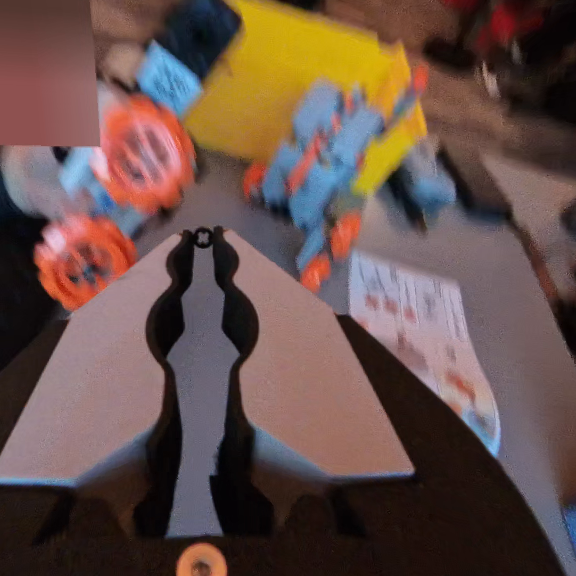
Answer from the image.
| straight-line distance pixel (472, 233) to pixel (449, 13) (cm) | 414.2 |
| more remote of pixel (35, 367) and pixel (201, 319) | pixel (201, 319) |
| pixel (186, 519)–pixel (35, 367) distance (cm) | 23.6 |
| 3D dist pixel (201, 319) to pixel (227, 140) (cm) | 24.1 |
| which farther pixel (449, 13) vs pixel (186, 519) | pixel (449, 13) |
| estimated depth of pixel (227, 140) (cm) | 49.4 |
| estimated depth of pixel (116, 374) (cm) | 7.7 |
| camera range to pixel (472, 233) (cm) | 59.0 |
